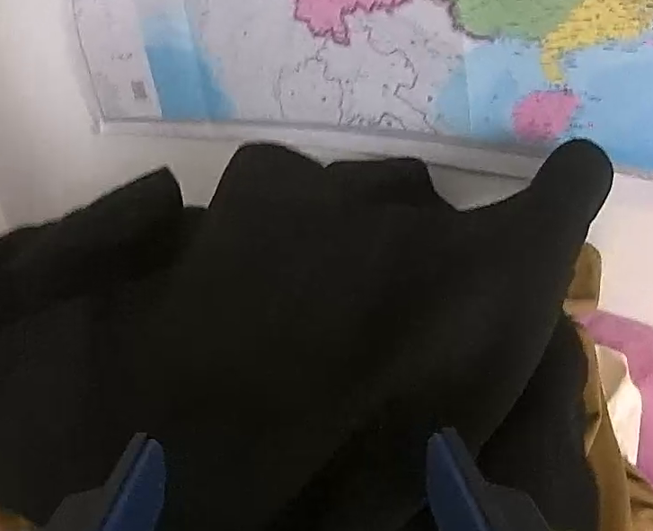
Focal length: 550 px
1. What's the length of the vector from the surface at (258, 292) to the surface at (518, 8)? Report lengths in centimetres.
19.3 cm.
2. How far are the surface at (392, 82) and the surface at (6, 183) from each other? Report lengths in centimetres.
100.3 cm.
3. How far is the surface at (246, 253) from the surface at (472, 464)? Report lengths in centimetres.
13.9 cm.
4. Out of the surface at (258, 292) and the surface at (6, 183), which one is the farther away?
The surface at (6, 183).
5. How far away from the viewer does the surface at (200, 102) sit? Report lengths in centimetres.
45.7 cm.
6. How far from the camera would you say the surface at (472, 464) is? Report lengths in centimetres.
9.5 cm.
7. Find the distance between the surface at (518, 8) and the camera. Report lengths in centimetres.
24.7 cm.
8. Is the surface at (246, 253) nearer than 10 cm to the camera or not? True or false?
False.
